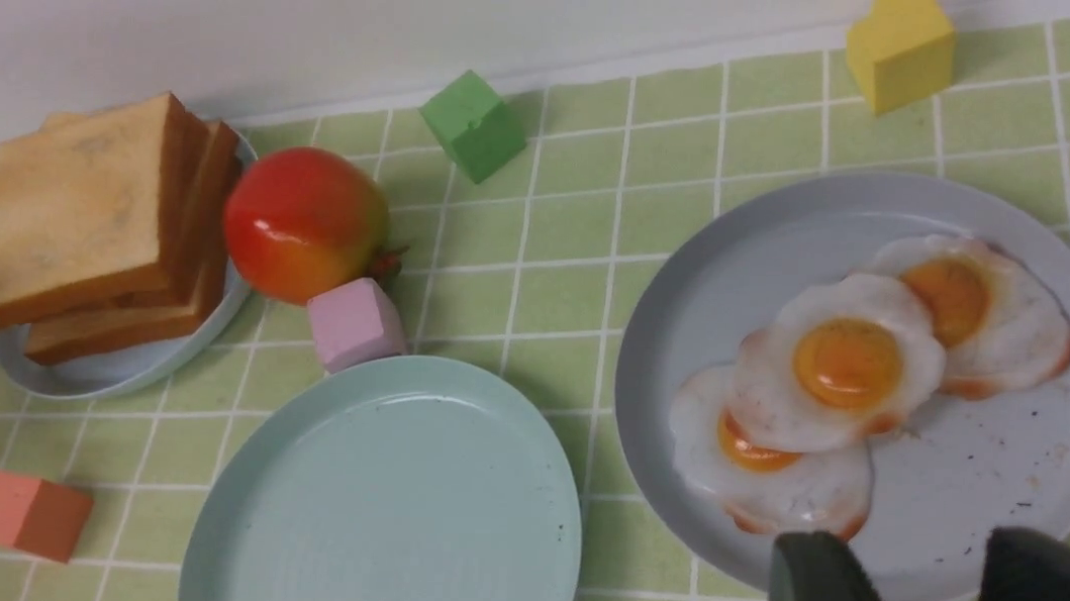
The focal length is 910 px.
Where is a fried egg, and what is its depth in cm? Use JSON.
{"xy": [786, 491], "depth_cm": 35.4}
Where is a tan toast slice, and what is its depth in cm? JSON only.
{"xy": [81, 185], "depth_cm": 48.2}
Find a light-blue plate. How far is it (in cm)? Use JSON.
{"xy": [107, 375], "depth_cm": 50.9}
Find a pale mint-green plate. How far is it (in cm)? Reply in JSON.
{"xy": [377, 589], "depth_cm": 40.0}
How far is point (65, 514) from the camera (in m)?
0.459
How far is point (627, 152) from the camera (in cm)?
46.4
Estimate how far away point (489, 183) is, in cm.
48.5
